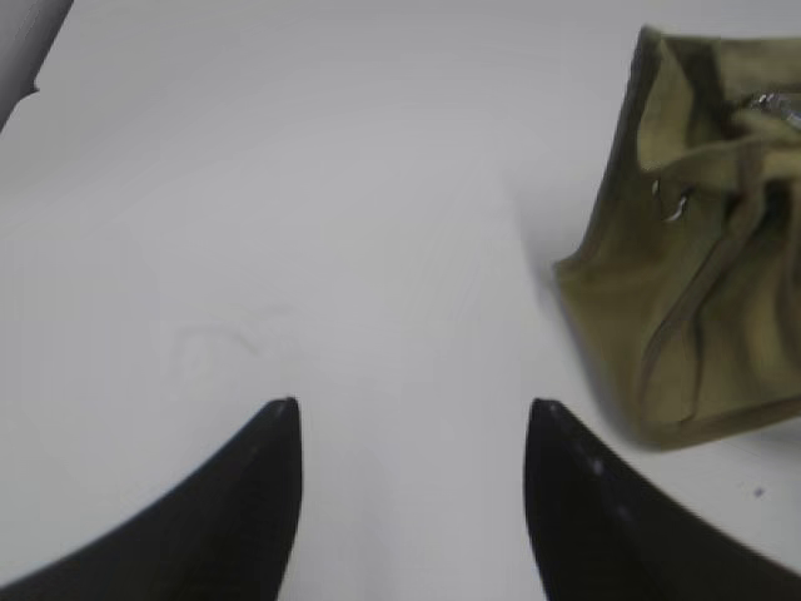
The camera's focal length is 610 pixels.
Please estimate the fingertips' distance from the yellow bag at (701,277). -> Roughly 23.8 cm.
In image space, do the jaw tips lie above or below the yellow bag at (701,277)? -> Below.
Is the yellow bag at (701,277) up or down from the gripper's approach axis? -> Down.
